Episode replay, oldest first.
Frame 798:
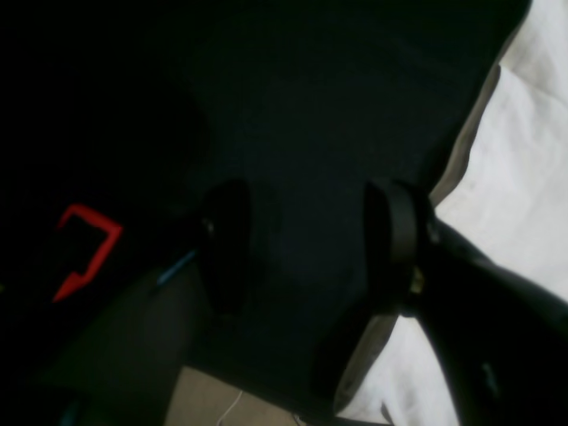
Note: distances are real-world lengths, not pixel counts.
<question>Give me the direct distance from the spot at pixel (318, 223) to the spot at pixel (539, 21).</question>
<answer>6.9 inches.</answer>
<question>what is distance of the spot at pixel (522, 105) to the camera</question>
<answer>7.0 inches.</answer>
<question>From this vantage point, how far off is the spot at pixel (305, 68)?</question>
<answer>7.1 inches.</answer>
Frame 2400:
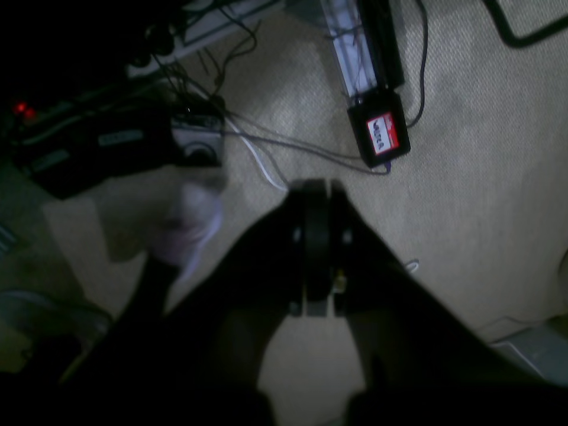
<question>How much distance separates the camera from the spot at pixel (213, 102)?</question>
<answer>22.9 inches.</answer>
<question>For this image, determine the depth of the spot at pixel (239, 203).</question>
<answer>27.0 inches.</answer>
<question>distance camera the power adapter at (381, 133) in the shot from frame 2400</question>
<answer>23.0 inches.</answer>
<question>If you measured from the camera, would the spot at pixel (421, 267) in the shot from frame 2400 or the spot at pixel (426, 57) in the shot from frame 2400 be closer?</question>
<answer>The spot at pixel (426, 57) in the shot from frame 2400.</answer>
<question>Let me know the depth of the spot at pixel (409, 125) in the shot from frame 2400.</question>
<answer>25.4 inches.</answer>
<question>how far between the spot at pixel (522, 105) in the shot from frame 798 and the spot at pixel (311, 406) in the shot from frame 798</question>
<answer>8.7 inches.</answer>
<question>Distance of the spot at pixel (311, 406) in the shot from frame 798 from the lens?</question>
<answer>7.7 inches.</answer>
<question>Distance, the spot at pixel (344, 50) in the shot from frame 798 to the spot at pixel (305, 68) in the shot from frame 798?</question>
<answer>1.0 inches.</answer>
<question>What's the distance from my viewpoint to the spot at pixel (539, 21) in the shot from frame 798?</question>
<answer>6.8 inches.</answer>
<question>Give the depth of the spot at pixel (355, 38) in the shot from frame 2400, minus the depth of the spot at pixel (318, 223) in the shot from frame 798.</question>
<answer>12.6 inches.</answer>
